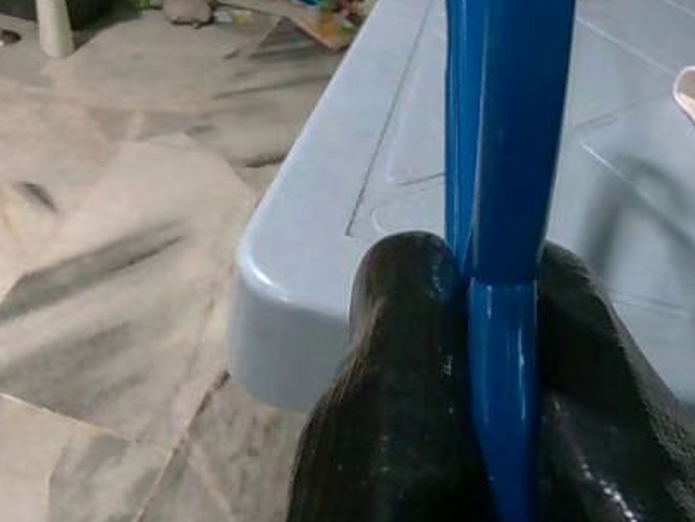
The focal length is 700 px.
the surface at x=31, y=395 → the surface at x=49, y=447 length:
9.4 centimeters
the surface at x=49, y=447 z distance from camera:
99.8 centimeters
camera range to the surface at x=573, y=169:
26.1 centimeters
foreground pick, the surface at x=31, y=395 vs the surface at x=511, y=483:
The surface at x=511, y=483
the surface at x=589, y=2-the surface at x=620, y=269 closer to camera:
The surface at x=620, y=269
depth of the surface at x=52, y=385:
107.0 centimeters
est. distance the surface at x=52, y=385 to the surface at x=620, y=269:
100.9 centimeters
